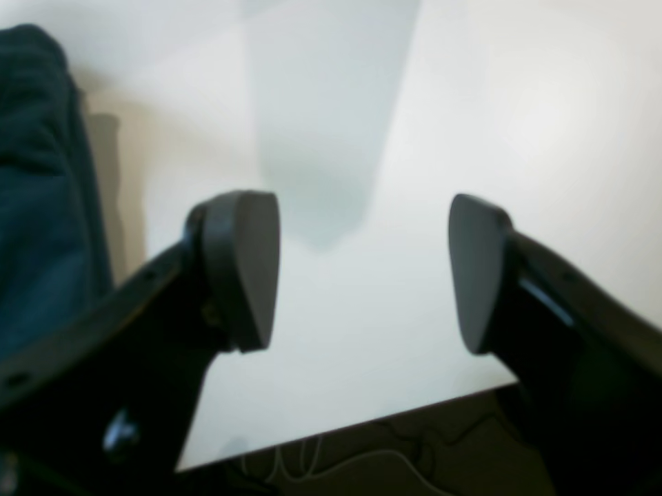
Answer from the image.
closest to lens, the point at (18, 123) or the point at (536, 145): The point at (18, 123)
depth to the point at (610, 65): 27.6 centimeters
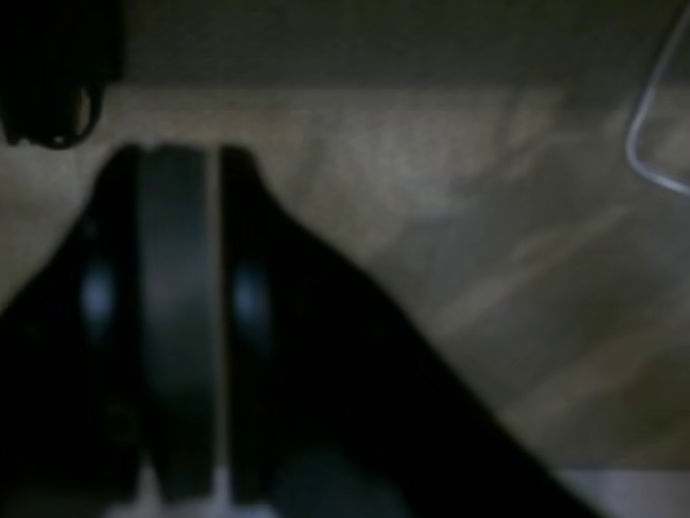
closest to lens, the point at (255, 73) or the point at (518, 371): The point at (255, 73)
depth to the point at (597, 435): 122.5 centimeters
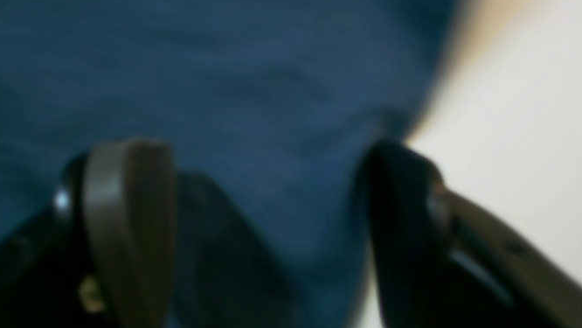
closest to lens, the point at (558, 244) or the point at (18, 271): The point at (18, 271)
depth to the point at (518, 191): 10.8 centimeters
